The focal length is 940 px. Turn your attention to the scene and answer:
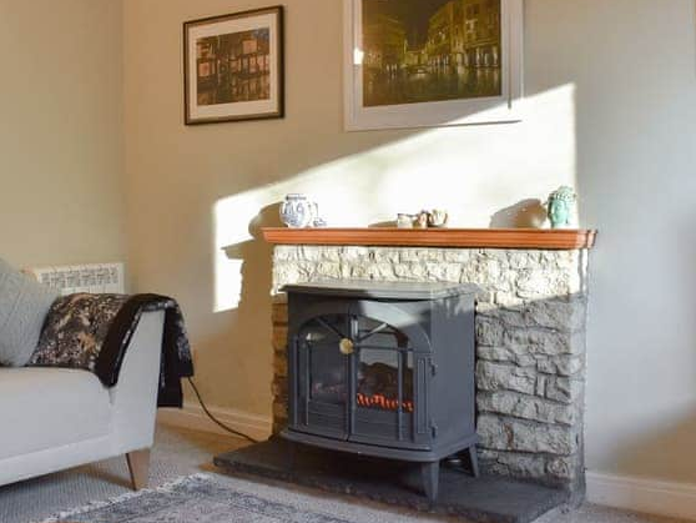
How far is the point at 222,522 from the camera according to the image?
3.09m

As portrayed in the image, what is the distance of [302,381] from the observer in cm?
348

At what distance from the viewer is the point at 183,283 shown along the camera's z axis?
457 centimetres

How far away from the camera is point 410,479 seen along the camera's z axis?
3370mm

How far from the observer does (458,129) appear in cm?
367

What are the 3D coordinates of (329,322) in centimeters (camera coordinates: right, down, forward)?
(-7, 22, 342)

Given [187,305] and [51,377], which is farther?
[187,305]

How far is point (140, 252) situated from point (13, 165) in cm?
79

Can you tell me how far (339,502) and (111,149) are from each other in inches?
90.9

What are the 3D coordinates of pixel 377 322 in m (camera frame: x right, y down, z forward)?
(0.10, 0.21, 3.30)

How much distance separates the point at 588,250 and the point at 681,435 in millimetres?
699

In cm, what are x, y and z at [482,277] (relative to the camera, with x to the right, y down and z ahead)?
(49, 6, 348)

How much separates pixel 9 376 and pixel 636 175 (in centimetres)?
225

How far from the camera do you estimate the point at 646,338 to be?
3.31m

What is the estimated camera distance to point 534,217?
3492mm

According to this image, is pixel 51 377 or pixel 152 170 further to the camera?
pixel 152 170

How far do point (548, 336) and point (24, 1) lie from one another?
9.25ft

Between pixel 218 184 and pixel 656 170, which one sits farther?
pixel 218 184

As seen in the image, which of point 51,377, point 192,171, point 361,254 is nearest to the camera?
point 51,377

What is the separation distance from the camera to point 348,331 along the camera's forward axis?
3.36 meters

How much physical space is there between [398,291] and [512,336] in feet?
1.58

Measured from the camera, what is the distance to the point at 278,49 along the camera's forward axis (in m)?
4.16

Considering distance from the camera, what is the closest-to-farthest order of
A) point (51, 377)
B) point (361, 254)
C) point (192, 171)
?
point (51, 377), point (361, 254), point (192, 171)
